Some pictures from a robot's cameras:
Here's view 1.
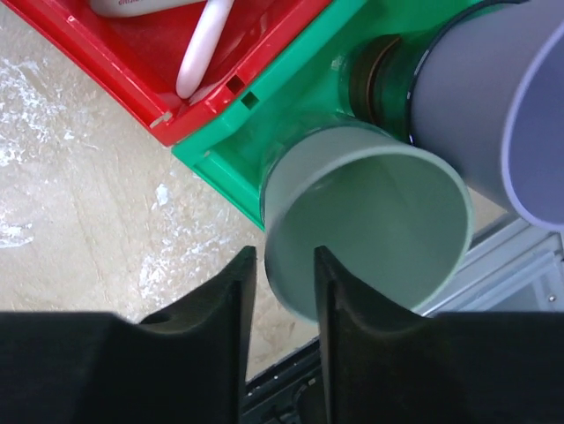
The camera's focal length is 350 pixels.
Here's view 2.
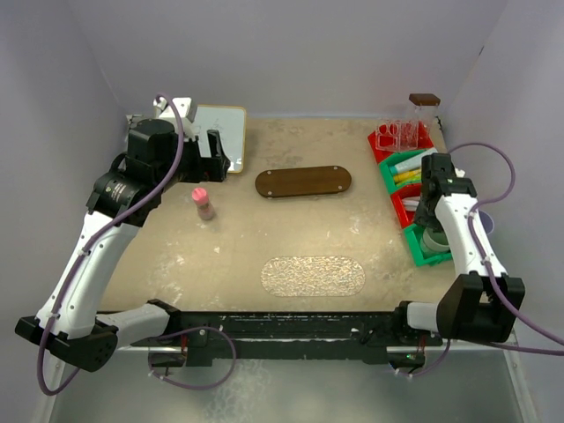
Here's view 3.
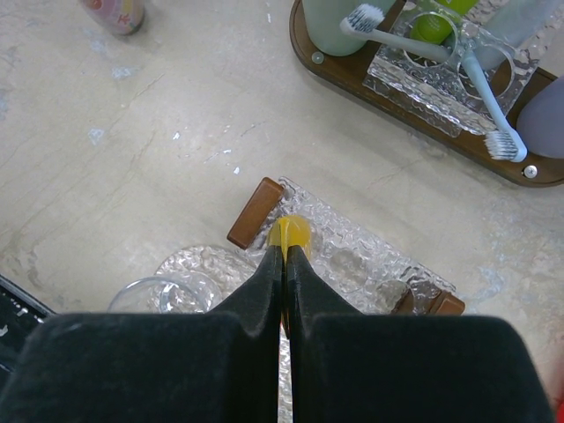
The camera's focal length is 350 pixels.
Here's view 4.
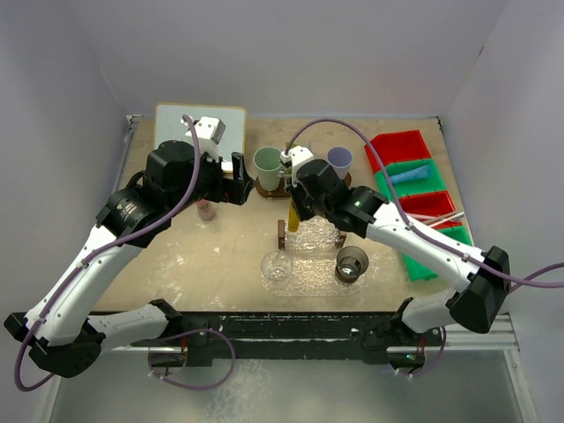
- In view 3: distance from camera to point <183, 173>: 13.9 in
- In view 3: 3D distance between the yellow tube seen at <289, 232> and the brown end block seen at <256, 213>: 5.5 in
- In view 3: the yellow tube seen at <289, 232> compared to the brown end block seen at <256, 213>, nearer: the yellow tube
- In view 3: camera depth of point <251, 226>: 10.8 in
